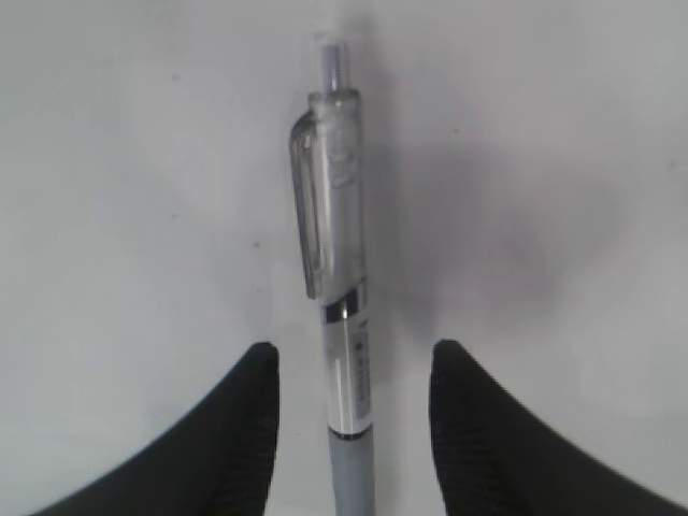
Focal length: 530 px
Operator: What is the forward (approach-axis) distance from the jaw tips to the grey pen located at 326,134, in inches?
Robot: 0.5 in
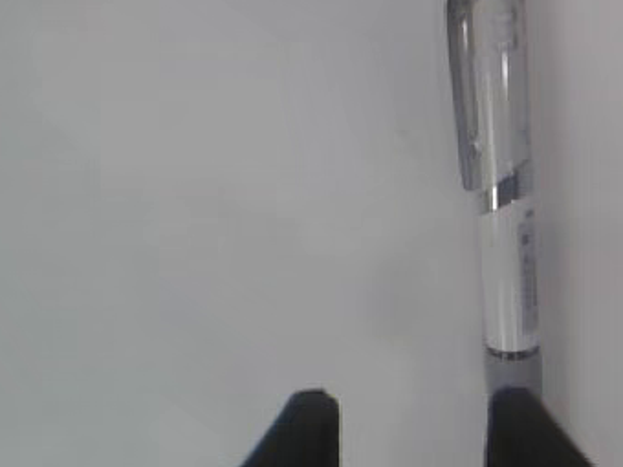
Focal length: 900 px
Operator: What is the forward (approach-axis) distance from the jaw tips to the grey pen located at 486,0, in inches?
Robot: 3.3 in
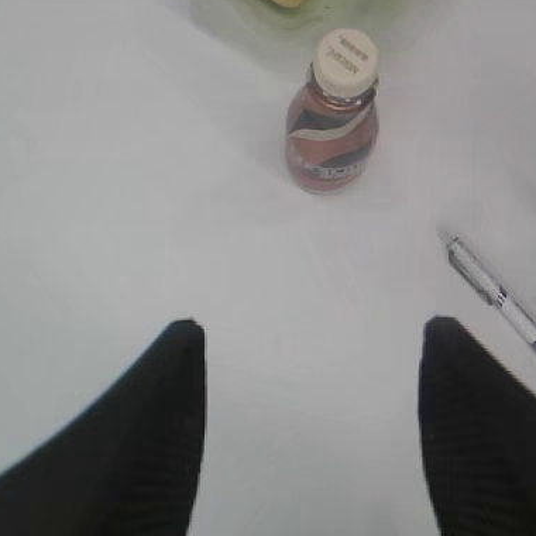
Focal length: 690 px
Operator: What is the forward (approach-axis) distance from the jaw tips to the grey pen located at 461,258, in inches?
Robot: 12.7 in
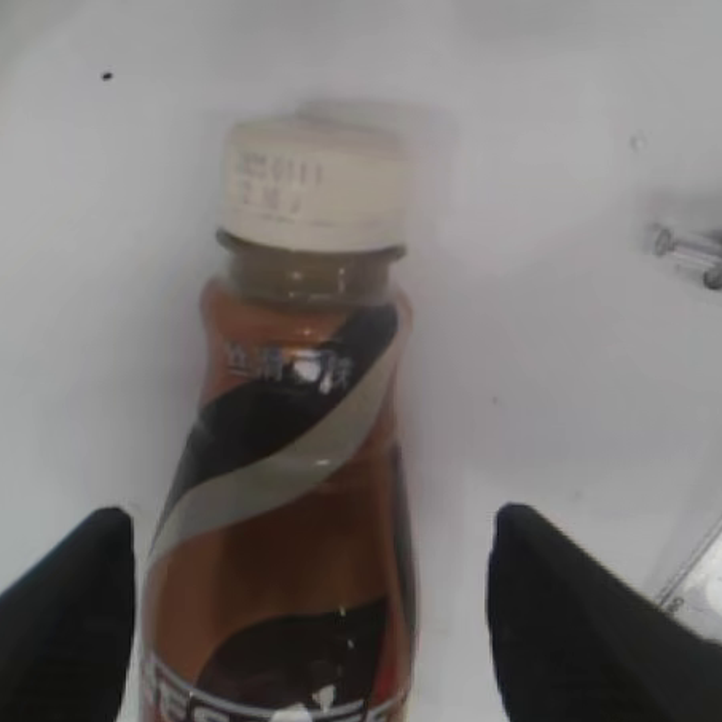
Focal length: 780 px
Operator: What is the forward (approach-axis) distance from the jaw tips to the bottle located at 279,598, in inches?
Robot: 0.4 in
